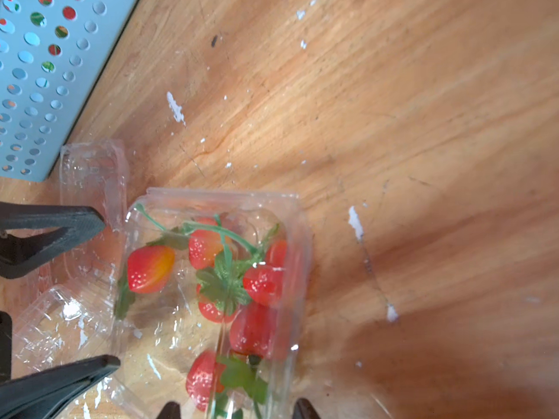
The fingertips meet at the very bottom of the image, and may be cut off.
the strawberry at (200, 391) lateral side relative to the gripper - Left.
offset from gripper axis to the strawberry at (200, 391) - 1.9 centimeters to the left and 2.4 centimeters down.
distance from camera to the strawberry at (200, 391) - 13.2 centimeters.
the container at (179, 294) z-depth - 16.0 centimeters.
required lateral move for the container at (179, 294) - Left.
